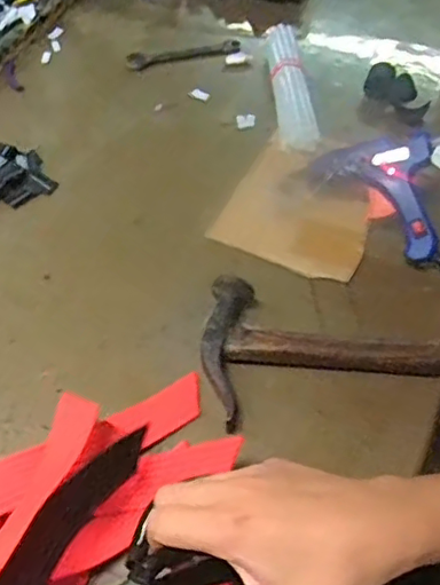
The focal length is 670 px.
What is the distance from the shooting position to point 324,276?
1.857 ft

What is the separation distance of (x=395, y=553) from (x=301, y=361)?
0.204 metres

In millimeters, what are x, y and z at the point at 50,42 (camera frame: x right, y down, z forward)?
(-190, -279, 779)

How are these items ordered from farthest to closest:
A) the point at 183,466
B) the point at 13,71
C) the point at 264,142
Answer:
1. the point at 13,71
2. the point at 264,142
3. the point at 183,466

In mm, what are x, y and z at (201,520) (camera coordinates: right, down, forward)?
(-9, 112, 318)

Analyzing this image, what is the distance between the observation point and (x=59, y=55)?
777 mm

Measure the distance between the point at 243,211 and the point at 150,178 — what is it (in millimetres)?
105

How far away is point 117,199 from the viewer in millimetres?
635

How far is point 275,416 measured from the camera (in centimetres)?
48.7

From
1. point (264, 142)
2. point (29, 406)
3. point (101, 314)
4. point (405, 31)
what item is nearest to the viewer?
point (29, 406)

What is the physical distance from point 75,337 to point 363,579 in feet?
0.991

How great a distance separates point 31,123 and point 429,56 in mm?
441

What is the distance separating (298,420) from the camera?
0.488 meters

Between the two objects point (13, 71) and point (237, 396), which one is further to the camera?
point (13, 71)

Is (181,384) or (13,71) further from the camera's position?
(13,71)

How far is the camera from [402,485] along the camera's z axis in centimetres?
33.8

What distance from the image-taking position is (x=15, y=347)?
52.0 centimetres

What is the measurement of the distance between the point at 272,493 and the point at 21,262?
0.342m

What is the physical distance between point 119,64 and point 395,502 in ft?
2.022

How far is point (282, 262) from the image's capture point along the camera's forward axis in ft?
1.880

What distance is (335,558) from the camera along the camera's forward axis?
305 mm

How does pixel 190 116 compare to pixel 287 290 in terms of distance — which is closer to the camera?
pixel 287 290

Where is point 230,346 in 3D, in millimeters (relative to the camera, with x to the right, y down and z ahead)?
(8, 41, 497)
